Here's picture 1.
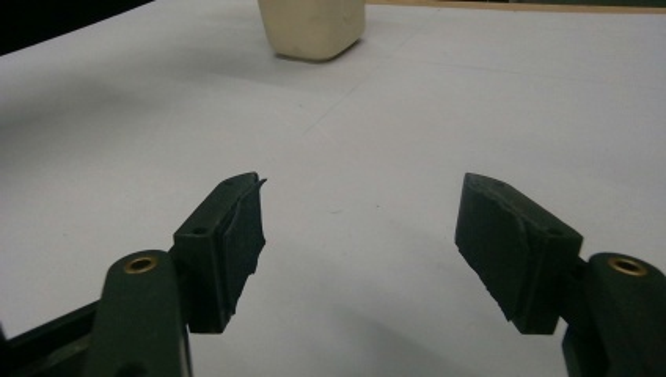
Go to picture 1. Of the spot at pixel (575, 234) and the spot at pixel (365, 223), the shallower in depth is the spot at pixel (575, 234).
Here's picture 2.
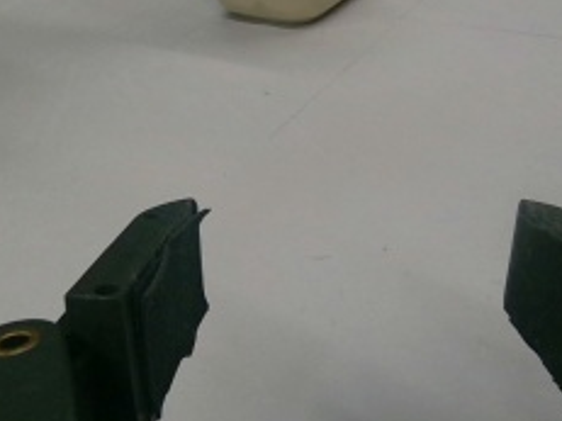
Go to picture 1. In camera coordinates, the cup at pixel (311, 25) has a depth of 29.0 centimeters.
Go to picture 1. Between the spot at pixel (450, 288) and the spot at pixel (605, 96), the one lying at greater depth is the spot at pixel (605, 96).
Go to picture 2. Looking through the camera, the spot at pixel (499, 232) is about 17.0 centimeters away.
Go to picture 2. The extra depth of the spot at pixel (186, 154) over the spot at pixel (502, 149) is 3.4 centimeters.
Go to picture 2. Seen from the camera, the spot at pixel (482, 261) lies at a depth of 16.2 centimeters.
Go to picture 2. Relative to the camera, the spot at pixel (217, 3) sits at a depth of 36.7 centimeters.
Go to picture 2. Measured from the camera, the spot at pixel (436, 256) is 16.7 centimeters away.
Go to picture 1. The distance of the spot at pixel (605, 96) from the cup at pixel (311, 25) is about 22.2 centimeters.
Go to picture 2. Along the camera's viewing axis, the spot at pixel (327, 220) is 18.8 centimeters out.
